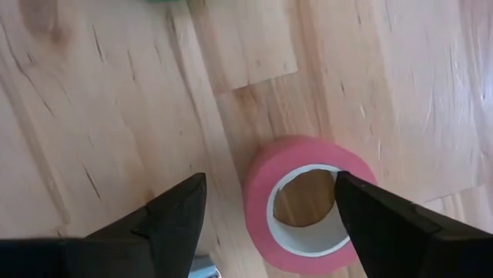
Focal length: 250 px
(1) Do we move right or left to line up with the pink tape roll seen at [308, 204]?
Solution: right
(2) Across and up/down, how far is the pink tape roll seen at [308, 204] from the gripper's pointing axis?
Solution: 2.0 cm right / 2.3 cm down
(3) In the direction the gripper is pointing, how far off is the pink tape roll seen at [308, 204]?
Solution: around 1.6 cm
